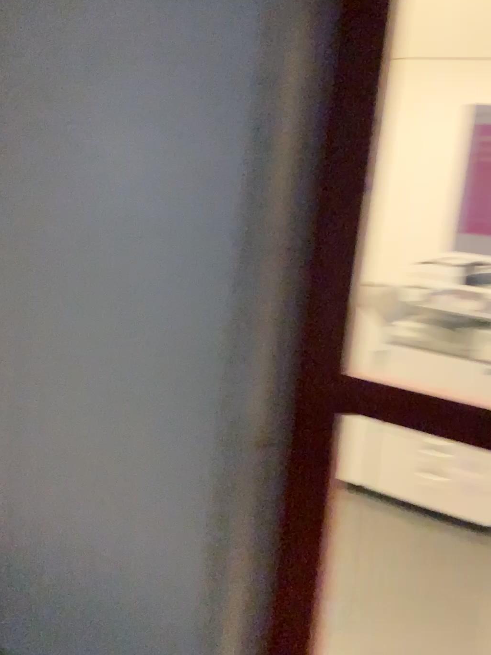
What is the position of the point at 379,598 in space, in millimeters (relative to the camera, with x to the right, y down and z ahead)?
(494, 999, 2905)

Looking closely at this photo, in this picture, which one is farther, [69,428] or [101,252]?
[69,428]

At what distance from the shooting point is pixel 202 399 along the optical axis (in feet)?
5.69

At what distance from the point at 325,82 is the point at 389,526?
240 cm

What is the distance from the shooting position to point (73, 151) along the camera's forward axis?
1.83 metres

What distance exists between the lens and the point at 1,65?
1.90m

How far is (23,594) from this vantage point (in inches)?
83.6

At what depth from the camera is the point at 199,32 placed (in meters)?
1.62

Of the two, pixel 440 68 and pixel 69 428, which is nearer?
pixel 69 428

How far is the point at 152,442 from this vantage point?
183cm

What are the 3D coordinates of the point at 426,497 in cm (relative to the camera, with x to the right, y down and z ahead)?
(82, 77, 357)

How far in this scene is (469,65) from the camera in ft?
12.9

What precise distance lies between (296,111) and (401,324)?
214 cm

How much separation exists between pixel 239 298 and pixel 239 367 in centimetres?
15

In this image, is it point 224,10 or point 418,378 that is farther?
point 418,378

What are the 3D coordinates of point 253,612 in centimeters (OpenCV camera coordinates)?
(2, 69, 189)

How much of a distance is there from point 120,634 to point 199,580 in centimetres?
33

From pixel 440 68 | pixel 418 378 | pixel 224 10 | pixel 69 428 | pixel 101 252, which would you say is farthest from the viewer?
pixel 440 68

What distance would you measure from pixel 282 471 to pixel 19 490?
77 cm

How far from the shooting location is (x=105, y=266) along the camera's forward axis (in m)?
1.83

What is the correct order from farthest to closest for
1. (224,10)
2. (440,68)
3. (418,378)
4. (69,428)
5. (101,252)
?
(440,68), (418,378), (69,428), (101,252), (224,10)

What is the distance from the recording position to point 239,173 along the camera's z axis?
1.60 m

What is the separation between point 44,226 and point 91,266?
18 centimetres
